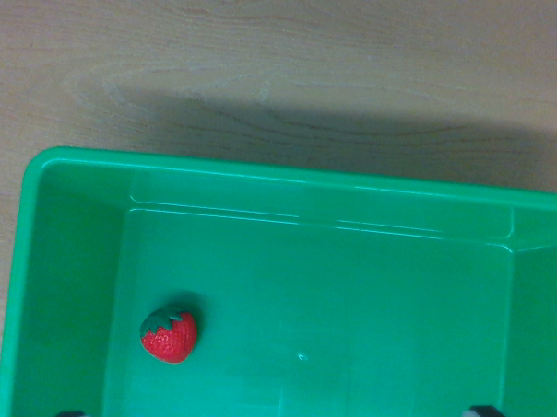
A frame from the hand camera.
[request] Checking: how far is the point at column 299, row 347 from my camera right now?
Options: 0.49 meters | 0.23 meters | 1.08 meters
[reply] 0.49 meters
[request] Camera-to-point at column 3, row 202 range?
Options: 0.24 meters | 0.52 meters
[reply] 0.52 meters
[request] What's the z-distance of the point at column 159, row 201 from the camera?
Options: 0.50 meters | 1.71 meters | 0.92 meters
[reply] 0.50 meters
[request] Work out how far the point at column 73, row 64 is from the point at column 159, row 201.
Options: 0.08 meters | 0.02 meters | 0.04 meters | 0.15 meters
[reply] 0.15 meters
